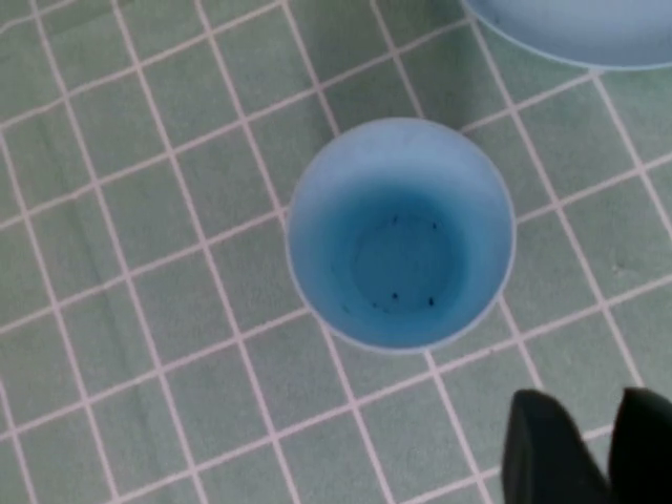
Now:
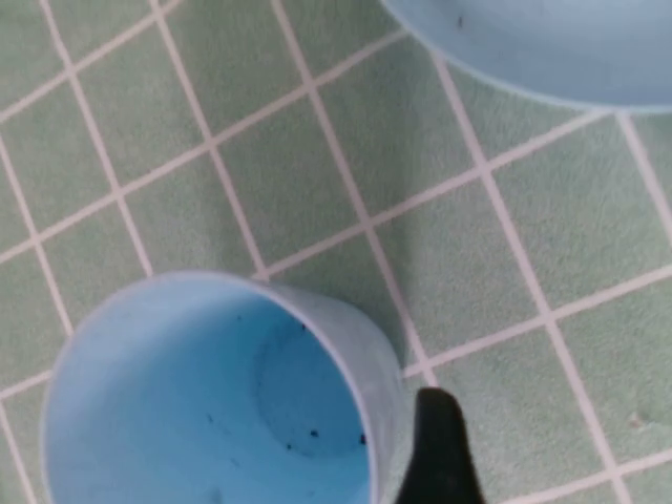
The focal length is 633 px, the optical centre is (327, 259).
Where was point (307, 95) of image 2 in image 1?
[391, 58]
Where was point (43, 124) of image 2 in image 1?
[183, 70]
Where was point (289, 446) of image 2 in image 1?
[375, 305]
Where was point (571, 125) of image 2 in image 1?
[567, 85]
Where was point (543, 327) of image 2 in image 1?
[554, 211]
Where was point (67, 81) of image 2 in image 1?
[206, 40]
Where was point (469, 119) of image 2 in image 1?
[503, 78]
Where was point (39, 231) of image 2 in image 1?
[173, 146]
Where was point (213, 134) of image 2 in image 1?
[320, 82]
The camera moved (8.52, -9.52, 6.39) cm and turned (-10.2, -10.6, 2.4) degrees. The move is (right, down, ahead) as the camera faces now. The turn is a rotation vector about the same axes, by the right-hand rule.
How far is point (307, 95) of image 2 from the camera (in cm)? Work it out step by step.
Same point in image 1: (391, 58)
Lens distortion: small
Corrected for the turn = (391, 58) rotated by (10.2, 10.6, -2.4) degrees = (511, -91)
Shift in x = 511 - 307 = 204 px
Pixels from centre = 511 - 327 = 184 px
Depth = (focal length * move right - pixels from centre * move ahead) / shift = (633 * 8.52 - 184 * 6.39) / 204 = (5393.16 - 1175.76) / 204 = 4217.4 / 204 = 20.7 cm
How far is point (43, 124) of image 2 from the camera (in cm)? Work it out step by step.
Same point in image 1: (183, 70)
Lens distortion: small
Corrected for the turn = (183, 70) rotated by (10.2, 10.6, -2.4) degrees = (286, -50)
Shift in x = 286 - 43 = 243 px
Pixels from centre = 286 - 327 = -41 px
Depth = (focal length * move right - pixels from centre * move ahead) / shift = (633 * 8.52 - (-41) * 6.39) / 243 = (5393.16 - (-261.99)) / 243 = 5655.15 / 243 = 23.3 cm
